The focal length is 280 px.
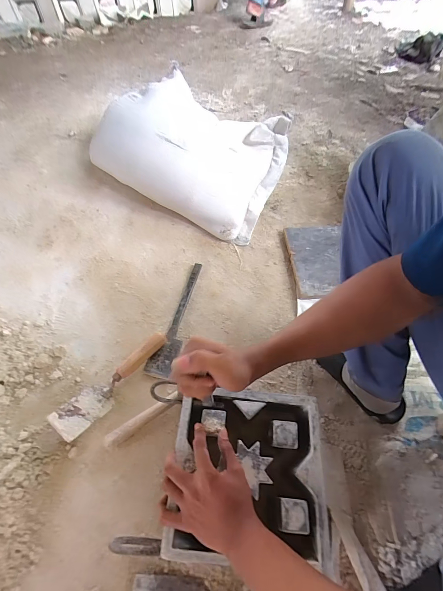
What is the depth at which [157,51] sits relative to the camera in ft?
5.055

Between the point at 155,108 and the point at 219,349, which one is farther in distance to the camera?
the point at 155,108

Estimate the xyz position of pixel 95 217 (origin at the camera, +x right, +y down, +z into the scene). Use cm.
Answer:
(-39.8, -24.7, 88.3)

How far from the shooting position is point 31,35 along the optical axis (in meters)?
1.677

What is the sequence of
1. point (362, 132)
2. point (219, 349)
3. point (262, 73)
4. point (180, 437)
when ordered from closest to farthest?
1. point (219, 349)
2. point (180, 437)
3. point (362, 132)
4. point (262, 73)

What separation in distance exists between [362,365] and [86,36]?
84.18 inches

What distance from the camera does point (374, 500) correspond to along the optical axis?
1.686 ft

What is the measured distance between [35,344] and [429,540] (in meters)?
0.883

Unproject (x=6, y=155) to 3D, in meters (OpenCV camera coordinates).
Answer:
(-0.788, -0.514, 1.022)

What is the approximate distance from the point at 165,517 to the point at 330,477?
32.2 cm

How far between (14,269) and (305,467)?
33.99 inches

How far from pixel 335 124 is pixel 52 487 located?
5.246ft

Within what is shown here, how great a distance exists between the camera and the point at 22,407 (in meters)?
0.592

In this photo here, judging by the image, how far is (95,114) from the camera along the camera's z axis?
1181 mm

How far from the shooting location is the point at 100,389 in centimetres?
60.1

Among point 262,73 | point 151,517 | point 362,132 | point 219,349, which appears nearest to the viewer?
point 219,349

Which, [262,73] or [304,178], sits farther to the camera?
[262,73]

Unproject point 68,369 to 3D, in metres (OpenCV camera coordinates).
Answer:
(-0.345, 0.167, 0.631)

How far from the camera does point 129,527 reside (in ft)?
1.605

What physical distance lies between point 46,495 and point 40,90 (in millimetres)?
1618

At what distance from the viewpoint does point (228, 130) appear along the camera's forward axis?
36.39 inches

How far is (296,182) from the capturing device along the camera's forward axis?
3.311ft

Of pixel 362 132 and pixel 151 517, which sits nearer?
pixel 151 517
